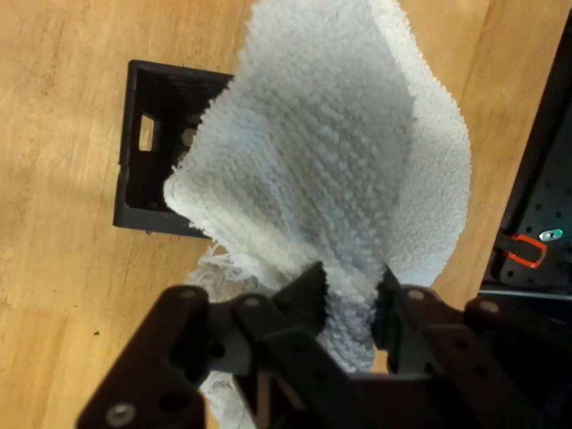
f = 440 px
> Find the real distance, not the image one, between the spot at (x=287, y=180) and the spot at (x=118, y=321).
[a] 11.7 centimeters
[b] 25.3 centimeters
[b]
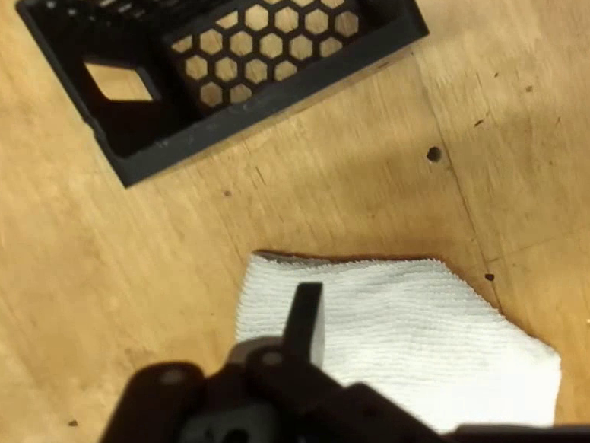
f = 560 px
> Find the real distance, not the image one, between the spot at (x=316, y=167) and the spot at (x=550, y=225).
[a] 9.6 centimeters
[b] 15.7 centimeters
[b]
